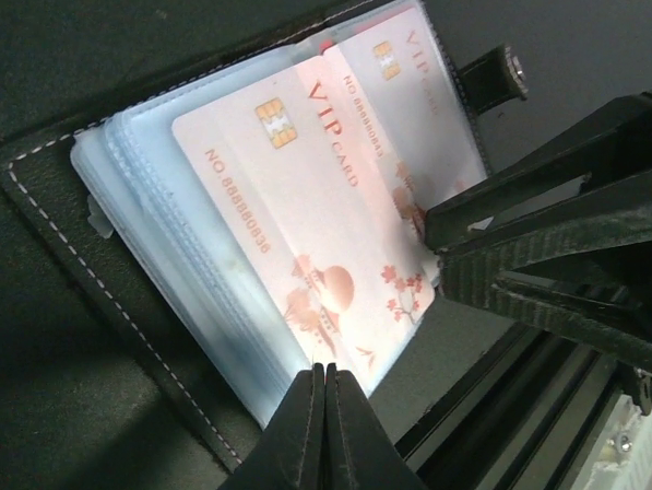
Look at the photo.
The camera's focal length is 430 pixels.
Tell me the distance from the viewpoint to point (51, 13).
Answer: 8.9 cm.
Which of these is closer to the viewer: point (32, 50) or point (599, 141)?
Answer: Point (32, 50).
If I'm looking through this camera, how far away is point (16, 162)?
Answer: 8.3 cm.
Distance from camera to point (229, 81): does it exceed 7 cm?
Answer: Yes.
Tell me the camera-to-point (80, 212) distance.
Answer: 8.9 cm.
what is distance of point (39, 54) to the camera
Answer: 8.8 cm.
